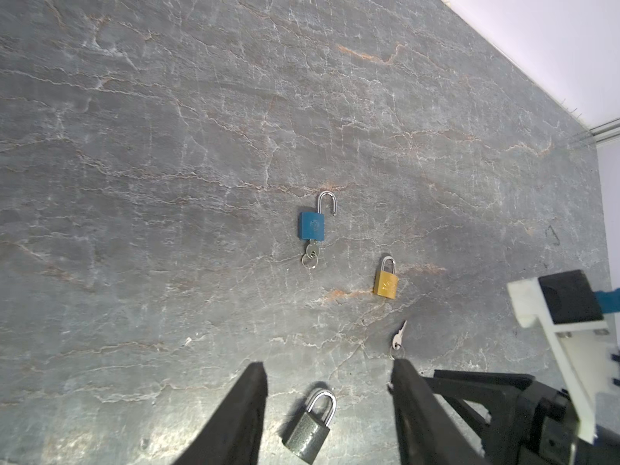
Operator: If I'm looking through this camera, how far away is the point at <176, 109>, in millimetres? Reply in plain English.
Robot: Along the camera's viewing axis, the point at <176, 109> is 226mm out.
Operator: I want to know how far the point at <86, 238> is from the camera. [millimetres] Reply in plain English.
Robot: The range from the camera to the point at <86, 238> is 191mm.
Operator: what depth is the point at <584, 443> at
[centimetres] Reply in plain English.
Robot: In this image, the depth of the point at <584, 443> is roughly 14.3cm.
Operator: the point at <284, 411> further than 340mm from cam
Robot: No.
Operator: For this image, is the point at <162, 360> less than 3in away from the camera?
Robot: No.
